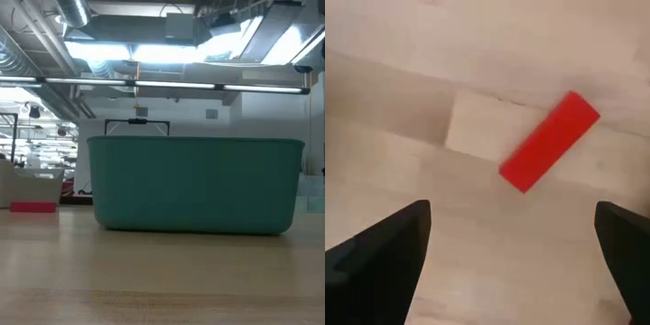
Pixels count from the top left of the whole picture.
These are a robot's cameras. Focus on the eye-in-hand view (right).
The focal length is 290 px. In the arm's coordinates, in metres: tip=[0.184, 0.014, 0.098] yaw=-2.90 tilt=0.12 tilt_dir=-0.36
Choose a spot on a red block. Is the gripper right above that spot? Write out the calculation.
Red block: pixel (550, 141)
Going straight down, the gripper lands at: (518, 144)
Offset right in the picture ≈ 0.022 m
Offset up in the picture ≈ 0.004 m
Picture right, in the arm's axes = (cos(yaw), sin(yaw)) = (cos(-2.90), sin(-2.90)) = (-0.971, -0.239)
Picture up, in the arm's axes = (-sin(yaw), cos(yaw)) = (0.239, -0.971)
Move = offset right × picture right + offset up × picture up = 0.022 × (-0.971, -0.239) + 0.004 × (0.239, -0.971) = (-0.020, -0.009) m
Target = tip + move = (0.184, 0.014) + (-0.020, -0.009) = (0.164, 0.005) m
Distance to move = √((-0.020)² + (-0.009)²) = 0.022 m
Lined up (within 0.02 m)? 0.022 ≥ 0.02, so no
